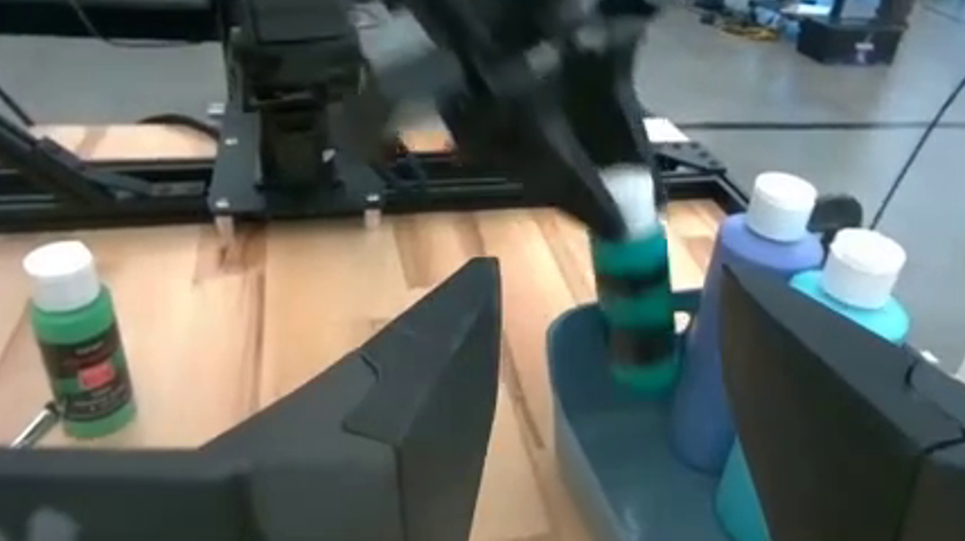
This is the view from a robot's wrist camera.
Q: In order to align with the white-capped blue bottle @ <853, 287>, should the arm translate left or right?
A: I'd say right.
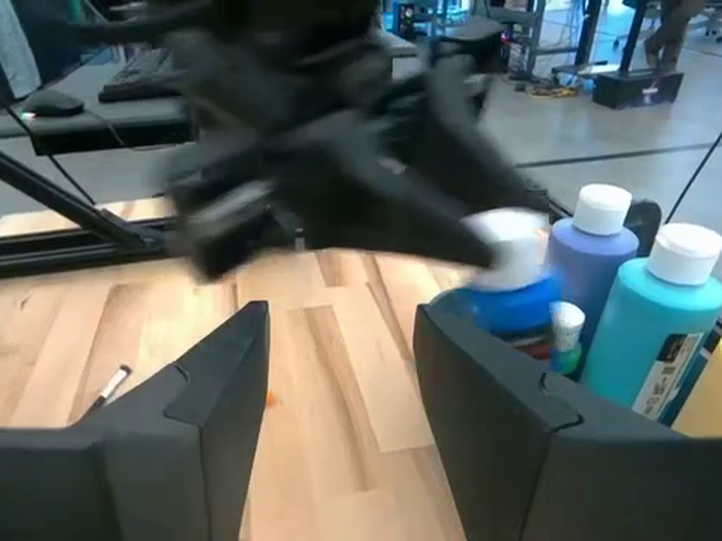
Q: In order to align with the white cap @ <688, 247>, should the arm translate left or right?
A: I'd say right.
